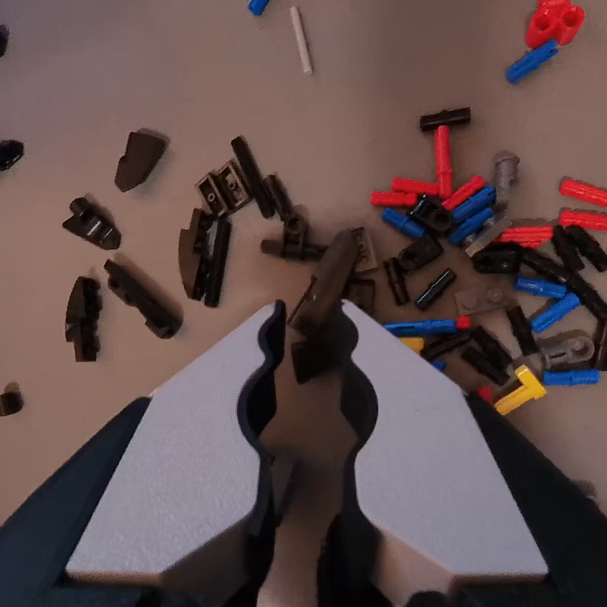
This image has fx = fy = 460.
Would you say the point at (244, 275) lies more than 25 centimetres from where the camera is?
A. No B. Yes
A.
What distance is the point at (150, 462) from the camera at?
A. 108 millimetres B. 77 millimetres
B.
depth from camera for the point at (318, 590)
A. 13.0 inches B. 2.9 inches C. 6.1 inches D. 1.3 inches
C.
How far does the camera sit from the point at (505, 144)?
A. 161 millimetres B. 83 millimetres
A.
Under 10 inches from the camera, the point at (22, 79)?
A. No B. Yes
B.
